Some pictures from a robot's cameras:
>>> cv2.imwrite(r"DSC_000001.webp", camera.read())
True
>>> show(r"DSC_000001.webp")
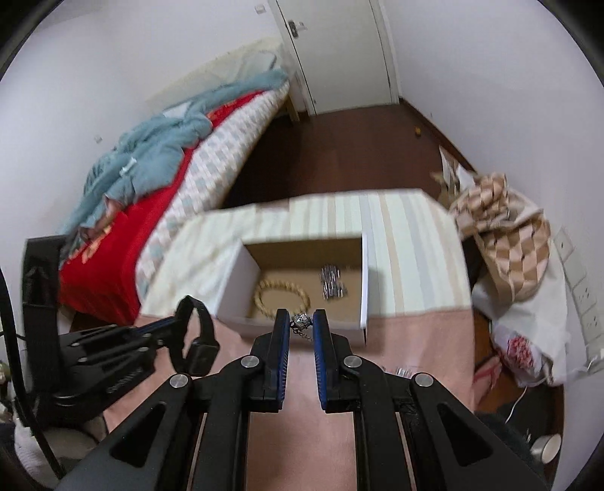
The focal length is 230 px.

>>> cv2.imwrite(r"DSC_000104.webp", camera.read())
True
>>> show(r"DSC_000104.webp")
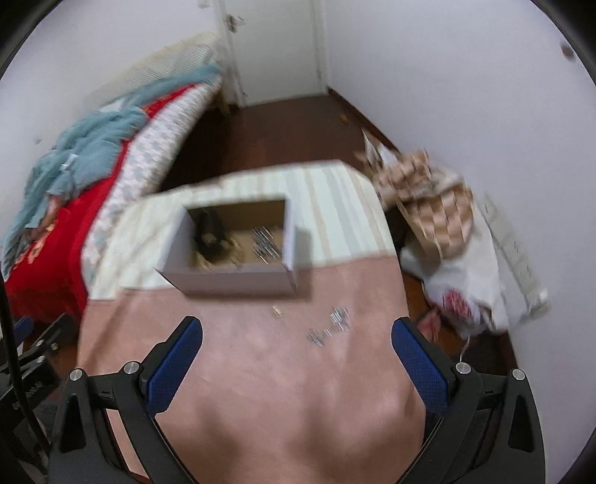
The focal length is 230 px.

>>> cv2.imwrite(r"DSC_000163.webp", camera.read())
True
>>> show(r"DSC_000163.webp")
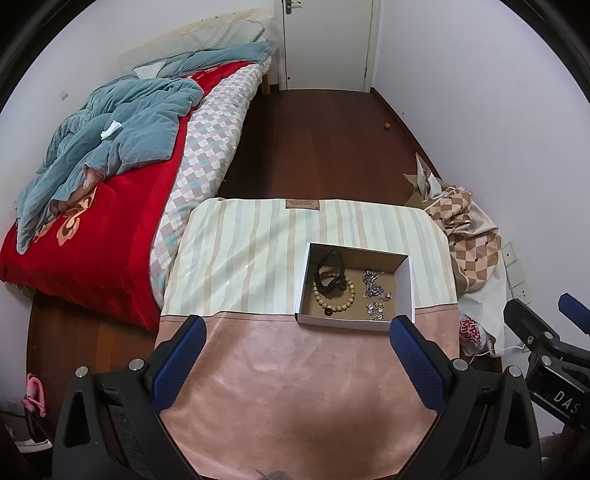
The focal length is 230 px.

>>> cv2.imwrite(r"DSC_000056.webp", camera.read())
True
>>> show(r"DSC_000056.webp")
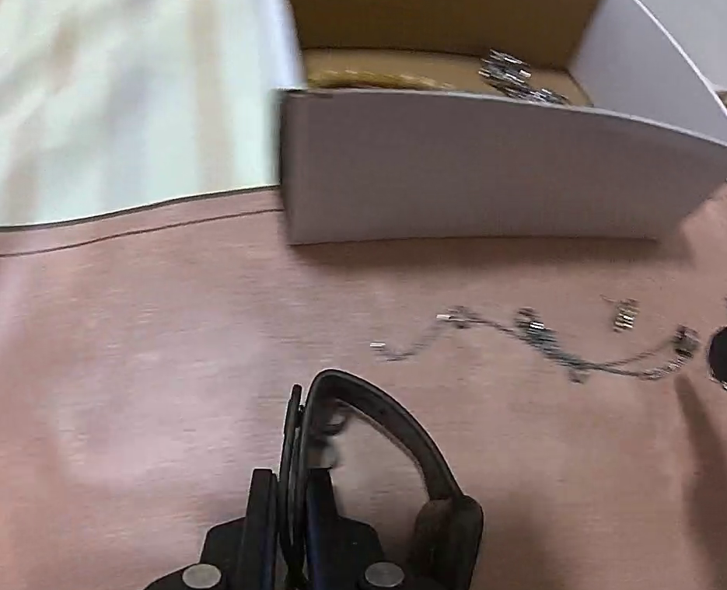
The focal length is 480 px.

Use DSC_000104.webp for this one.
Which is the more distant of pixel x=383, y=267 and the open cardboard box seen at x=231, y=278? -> pixel x=383, y=267
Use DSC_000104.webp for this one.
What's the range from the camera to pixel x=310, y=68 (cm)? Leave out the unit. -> 172.9
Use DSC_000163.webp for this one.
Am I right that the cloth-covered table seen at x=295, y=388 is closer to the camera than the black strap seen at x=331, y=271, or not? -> yes
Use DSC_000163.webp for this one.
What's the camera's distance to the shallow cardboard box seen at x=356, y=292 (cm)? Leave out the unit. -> 39.7
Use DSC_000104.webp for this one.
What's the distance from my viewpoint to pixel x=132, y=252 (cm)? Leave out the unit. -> 37.9
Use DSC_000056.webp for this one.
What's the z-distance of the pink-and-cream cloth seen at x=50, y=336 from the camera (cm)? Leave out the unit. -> 13.5
